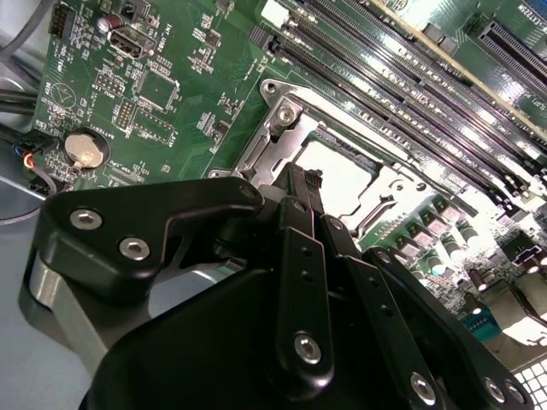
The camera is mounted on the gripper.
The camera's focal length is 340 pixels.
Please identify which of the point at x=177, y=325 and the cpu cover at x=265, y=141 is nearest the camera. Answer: The point at x=177, y=325 sits closer.
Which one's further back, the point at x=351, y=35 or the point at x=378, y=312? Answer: The more distant is the point at x=351, y=35.
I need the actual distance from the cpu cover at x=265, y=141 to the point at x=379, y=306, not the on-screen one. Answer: They're about 102 millimeters apart.
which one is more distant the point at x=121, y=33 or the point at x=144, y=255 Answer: The point at x=121, y=33 is the farther one.
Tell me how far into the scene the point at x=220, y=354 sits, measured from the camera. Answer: Maybe 63 millimeters.
